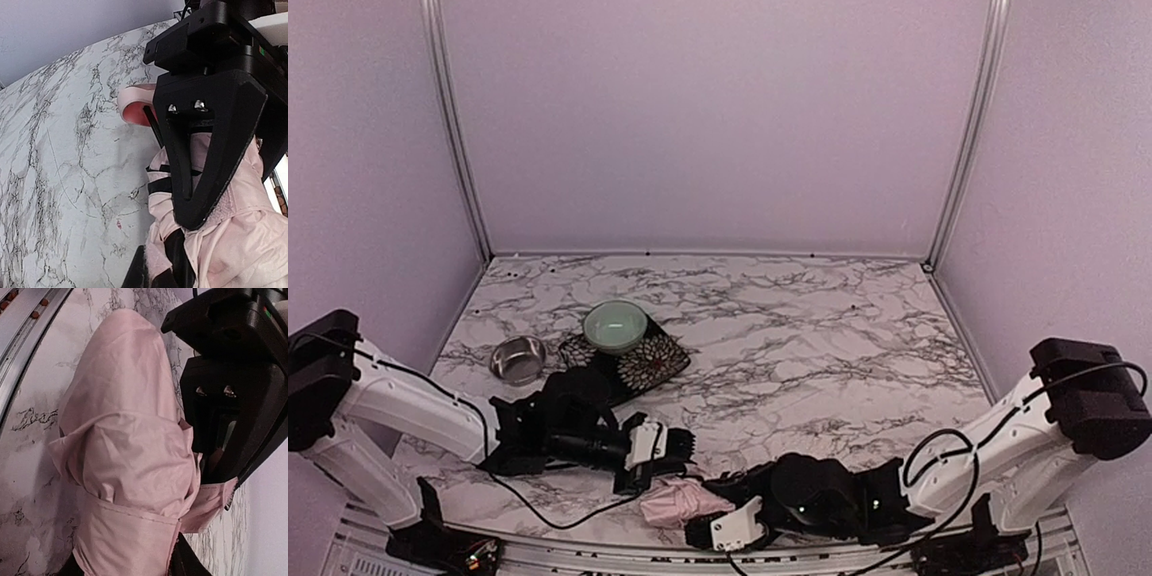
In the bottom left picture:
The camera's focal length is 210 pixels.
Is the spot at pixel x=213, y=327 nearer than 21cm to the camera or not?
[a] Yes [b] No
a

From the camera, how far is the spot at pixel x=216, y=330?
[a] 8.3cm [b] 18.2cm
a

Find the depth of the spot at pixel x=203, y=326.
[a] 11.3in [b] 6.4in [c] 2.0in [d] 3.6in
d

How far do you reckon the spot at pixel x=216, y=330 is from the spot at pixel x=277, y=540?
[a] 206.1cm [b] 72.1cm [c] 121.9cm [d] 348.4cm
b

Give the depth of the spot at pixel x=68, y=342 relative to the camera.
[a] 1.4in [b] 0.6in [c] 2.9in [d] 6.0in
d

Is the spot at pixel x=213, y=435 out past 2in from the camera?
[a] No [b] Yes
b

